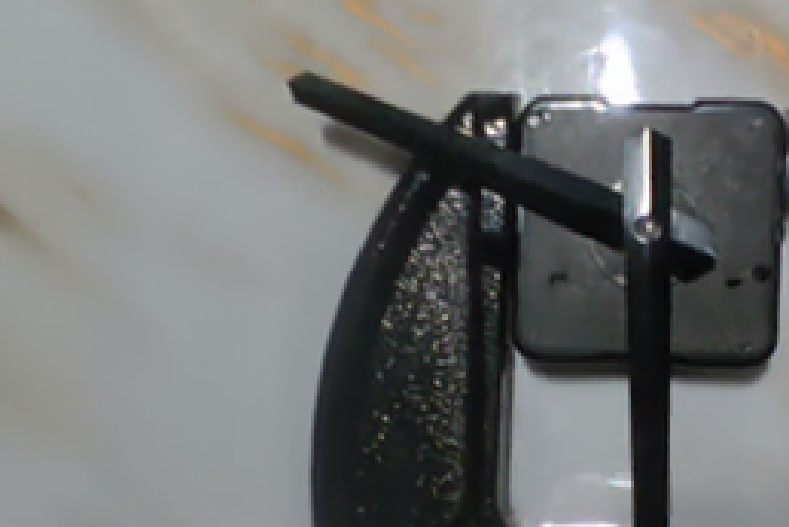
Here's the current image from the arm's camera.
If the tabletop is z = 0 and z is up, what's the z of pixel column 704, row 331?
1.0 inches
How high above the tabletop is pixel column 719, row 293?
1.0 inches
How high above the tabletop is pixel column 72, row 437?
0.0 inches
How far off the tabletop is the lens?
12.2 inches
